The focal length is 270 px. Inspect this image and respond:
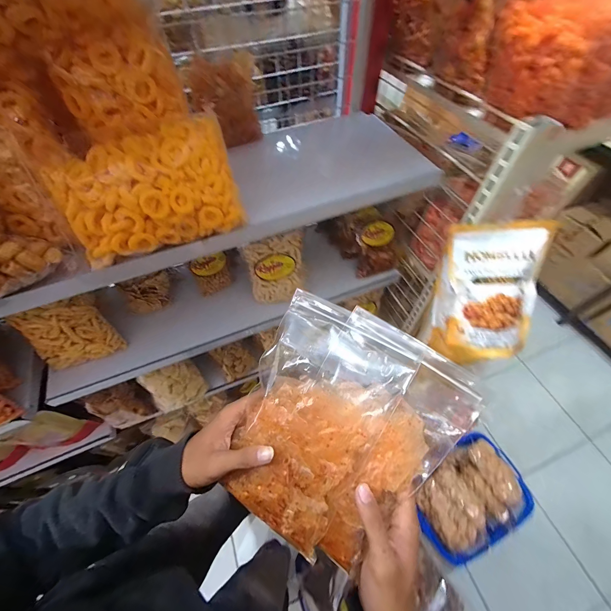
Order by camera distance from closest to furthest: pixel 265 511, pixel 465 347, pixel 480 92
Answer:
1. pixel 265 511
2. pixel 480 92
3. pixel 465 347

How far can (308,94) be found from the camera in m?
0.659

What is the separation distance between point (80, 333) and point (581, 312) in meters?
2.219

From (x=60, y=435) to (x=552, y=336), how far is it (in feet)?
7.772

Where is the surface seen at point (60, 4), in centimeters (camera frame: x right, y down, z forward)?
(-25.6, -31.5, 28.8)

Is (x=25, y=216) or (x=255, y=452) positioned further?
(x=25, y=216)

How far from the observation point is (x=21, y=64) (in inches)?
12.59

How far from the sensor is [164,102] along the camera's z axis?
0.370 meters

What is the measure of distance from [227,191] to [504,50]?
40.2 centimetres

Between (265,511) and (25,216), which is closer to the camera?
(265,511)

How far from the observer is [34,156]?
1.087 feet

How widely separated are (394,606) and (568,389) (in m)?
2.048

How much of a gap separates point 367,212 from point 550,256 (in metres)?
1.508

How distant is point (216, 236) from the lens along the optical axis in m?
0.423

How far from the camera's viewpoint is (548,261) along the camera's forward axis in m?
1.589

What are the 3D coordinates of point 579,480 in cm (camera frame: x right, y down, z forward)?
(125.1, 80.0, 125.5)

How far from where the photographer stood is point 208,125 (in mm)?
348

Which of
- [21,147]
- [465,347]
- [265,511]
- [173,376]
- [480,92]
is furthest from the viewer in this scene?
[173,376]

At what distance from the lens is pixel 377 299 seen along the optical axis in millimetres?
899

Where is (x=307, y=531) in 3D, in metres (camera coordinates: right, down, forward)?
(0.002, 0.219, 0.267)

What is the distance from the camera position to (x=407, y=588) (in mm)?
226

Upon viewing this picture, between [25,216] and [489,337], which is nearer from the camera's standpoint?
[25,216]

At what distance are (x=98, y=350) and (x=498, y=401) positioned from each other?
189.7 cm
